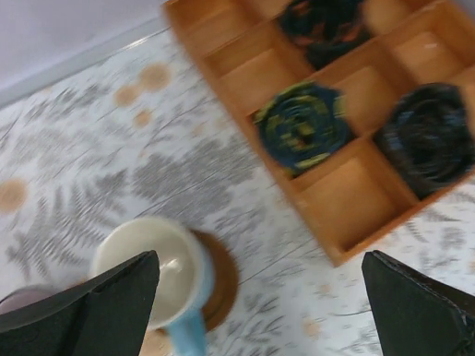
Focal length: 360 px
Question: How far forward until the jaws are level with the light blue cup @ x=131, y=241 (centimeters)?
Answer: 8.7

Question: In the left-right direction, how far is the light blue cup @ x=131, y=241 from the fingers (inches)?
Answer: left 4.1

